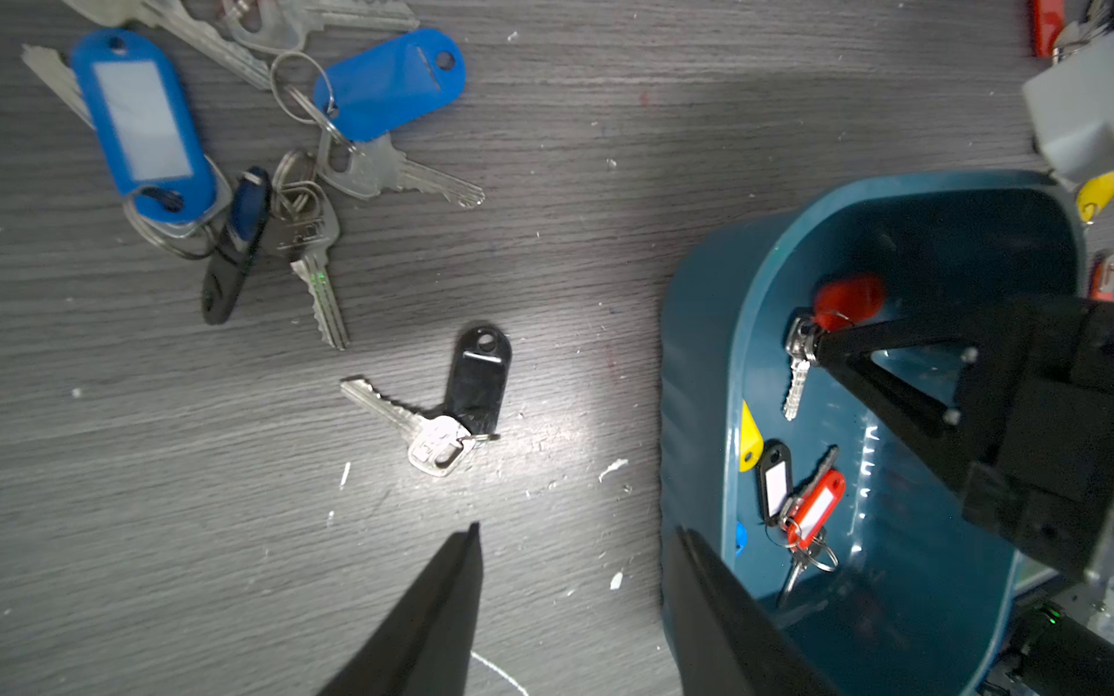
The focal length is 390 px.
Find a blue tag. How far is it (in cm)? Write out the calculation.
Location: (404, 78)
Endpoints: (337, 109), (460, 54)
Size in the image = sqrt((460 - 337)^2 + (109 - 54)^2) = 135 px
Actual size ≈ 4.3 cm
Depth = focal length * actual size / size in the image = 390 * 4.3 / 135 = 12.4 cm
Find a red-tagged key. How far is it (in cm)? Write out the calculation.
Location: (825, 496)
Endpoints: (791, 544), (839, 472)
Size in the image = sqrt((839 - 791)^2 + (544 - 472)^2) = 87 px
Actual size ≈ 4.7 cm
Depth = focal length * actual size / size in the image = 390 * 4.7 / 87 = 21.1 cm
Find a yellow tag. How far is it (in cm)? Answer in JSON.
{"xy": [752, 441], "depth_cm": 19.8}
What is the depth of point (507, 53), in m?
0.137
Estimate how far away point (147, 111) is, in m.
0.109
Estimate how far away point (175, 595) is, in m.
0.142
